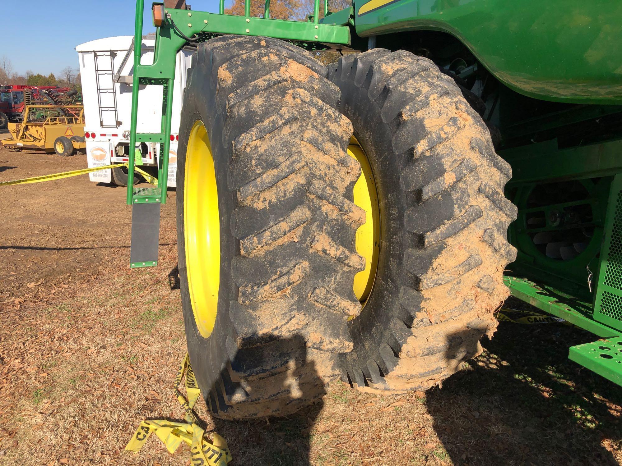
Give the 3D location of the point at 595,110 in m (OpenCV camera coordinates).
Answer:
(1.29, -0.56, 2.07)

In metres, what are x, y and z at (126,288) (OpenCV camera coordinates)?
(-1.90, 0.57, 4.68)

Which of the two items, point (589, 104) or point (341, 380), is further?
point (341, 380)

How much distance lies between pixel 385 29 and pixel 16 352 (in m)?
3.45

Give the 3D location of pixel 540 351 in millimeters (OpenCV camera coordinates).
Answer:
(1658, 859, 3299)

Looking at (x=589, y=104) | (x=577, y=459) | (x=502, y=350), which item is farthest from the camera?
(x=502, y=350)

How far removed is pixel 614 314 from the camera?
2.06m

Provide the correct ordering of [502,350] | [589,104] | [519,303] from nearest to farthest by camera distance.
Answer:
[589,104] < [502,350] < [519,303]

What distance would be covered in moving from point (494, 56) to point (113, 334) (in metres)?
3.38

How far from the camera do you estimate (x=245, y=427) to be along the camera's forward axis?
101 inches

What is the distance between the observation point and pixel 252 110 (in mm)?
1721

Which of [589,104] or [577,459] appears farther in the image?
[577,459]

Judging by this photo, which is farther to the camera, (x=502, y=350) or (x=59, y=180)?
(x=59, y=180)

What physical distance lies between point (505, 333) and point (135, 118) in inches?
128

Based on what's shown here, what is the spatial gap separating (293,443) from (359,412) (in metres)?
0.46

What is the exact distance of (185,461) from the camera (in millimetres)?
2340

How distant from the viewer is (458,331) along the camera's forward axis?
201cm

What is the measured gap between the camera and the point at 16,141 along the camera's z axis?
18.2m

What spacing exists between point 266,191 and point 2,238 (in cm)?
648

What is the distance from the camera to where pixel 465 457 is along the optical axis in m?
2.33

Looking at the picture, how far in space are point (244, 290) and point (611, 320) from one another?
5.45ft

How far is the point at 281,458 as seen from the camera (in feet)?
7.72

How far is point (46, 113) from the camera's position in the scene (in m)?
20.7
